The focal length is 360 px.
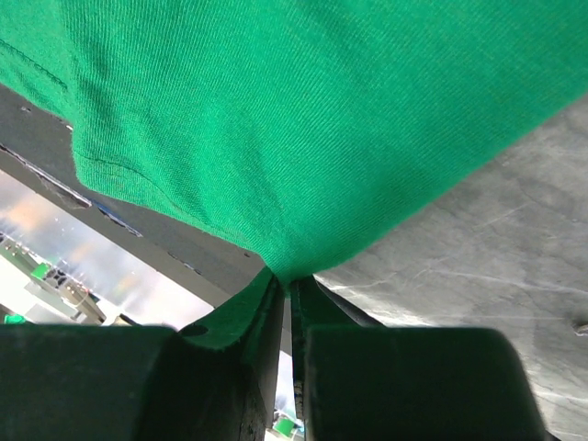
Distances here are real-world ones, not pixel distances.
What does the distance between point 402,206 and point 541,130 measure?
32mm

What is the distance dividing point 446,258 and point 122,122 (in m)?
0.105

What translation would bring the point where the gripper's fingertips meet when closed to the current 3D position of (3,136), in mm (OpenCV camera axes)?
(-160, -64, 49)

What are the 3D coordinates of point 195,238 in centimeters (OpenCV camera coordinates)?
(-5.3, 1.0, 18.2)

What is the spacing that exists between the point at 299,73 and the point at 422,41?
0.082 ft

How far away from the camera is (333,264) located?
0.370ft

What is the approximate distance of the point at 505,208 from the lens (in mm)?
82

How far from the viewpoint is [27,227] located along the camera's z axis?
1.331 feet

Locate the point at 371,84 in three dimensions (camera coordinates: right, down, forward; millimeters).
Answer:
(14, -26, 69)

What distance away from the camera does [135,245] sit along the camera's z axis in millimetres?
235

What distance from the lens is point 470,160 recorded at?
7.3 cm

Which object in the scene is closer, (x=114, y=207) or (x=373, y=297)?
(x=373, y=297)

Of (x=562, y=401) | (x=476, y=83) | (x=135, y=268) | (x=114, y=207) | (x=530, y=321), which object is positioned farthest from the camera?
(x=135, y=268)

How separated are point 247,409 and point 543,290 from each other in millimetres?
82

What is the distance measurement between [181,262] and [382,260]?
0.135m

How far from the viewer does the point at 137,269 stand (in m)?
0.291

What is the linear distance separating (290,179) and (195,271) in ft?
0.453

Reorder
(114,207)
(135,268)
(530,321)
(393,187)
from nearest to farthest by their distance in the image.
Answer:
(393,187)
(530,321)
(114,207)
(135,268)

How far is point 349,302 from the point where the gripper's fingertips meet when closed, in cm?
3.4

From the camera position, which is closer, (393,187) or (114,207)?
(393,187)

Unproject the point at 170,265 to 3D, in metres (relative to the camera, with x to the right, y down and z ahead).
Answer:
(-0.083, 0.030, 0.230)

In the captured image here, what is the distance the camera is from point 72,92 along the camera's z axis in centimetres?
10.4

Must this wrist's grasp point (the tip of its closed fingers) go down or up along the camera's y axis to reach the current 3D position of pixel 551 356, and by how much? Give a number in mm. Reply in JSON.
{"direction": "down", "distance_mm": 27}

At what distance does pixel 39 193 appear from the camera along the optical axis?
24.8cm

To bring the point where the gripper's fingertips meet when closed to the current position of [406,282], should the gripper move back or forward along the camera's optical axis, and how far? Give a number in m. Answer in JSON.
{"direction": "back", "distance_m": 0.025}

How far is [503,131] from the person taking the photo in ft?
0.216

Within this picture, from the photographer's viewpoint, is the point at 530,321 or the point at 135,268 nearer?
the point at 530,321
